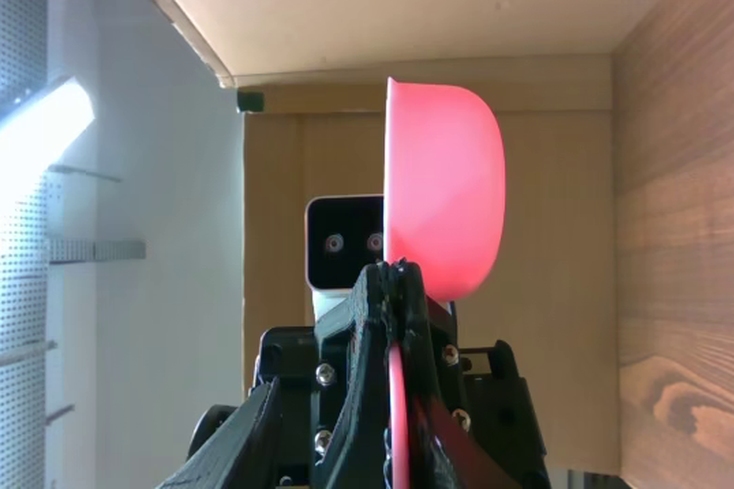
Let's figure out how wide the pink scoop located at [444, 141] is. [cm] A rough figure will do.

3 centimetres

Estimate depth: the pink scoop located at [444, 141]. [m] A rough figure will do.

0.13 metres

